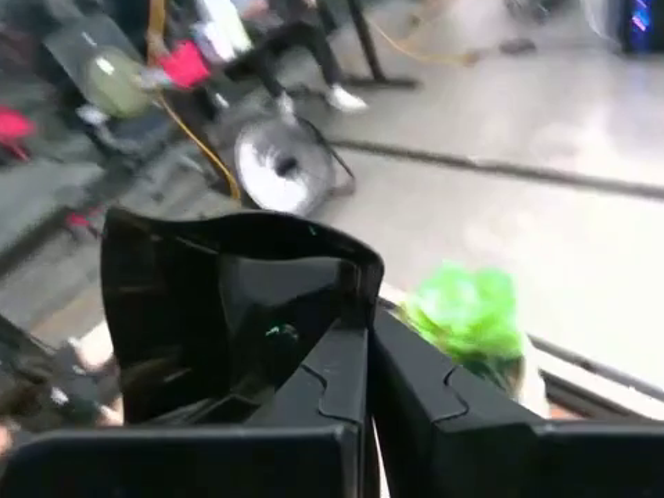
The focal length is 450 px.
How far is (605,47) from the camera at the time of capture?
2496 mm

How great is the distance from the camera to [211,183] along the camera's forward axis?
303.4 centimetres

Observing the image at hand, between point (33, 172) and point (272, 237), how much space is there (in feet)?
4.088

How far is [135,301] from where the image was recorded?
0.460 ft

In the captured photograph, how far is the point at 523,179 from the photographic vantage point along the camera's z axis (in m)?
1.953

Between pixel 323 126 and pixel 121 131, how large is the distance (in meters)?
1.375

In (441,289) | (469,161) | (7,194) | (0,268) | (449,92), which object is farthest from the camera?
(449,92)

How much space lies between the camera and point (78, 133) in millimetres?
3270

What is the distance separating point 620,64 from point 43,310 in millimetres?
3516

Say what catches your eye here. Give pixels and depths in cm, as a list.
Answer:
- glossy black square mini plate (229, 325): 13.5 cm

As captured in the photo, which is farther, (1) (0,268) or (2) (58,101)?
(2) (58,101)

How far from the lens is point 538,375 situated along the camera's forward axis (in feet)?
1.025

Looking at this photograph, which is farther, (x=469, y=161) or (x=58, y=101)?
(x=58, y=101)

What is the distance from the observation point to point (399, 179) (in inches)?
90.71

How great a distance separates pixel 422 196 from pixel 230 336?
206.2cm

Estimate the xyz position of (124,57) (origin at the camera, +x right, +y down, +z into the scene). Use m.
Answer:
(-1.394, -1.282, 2.978)

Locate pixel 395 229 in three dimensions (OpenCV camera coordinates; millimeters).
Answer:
(285, -86, 2018)

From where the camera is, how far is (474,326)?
0.305 m
